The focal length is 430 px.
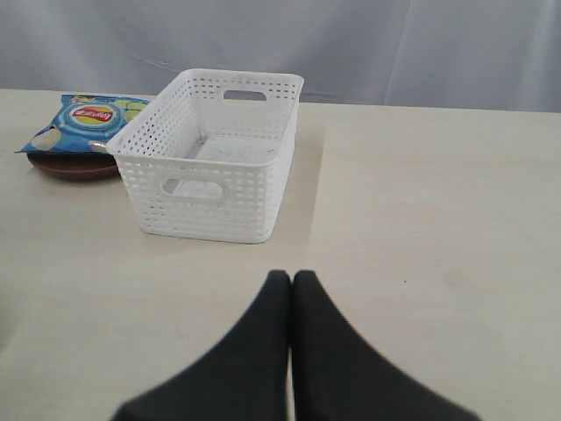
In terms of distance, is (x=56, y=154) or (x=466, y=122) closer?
(x=56, y=154)

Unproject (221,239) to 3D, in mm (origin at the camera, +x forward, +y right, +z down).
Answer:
(404, -54, 43)

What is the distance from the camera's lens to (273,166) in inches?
13.99

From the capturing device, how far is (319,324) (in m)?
0.09

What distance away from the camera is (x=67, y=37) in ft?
3.43

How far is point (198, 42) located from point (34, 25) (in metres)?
0.39

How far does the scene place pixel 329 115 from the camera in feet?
2.08

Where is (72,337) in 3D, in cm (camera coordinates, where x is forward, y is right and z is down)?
(31.9, -15.1, 10.5)

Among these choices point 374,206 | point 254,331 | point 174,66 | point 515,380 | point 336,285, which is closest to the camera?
point 254,331

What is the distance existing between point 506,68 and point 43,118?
0.89m

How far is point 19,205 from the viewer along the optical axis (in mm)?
448

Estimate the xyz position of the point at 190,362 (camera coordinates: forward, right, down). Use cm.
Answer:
(30.1, -6.2, 11.7)

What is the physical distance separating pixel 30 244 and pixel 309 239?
0.26 meters

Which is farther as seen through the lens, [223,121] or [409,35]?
[409,35]

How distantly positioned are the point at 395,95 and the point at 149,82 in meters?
0.60

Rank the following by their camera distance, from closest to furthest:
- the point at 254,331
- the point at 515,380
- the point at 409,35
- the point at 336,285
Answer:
1. the point at 254,331
2. the point at 515,380
3. the point at 336,285
4. the point at 409,35

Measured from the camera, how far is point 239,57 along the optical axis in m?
1.03

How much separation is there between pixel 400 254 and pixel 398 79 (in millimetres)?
690

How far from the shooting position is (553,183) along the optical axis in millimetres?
487

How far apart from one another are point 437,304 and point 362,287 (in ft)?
0.20

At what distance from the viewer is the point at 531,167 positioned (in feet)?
1.70

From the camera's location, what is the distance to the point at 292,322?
96mm
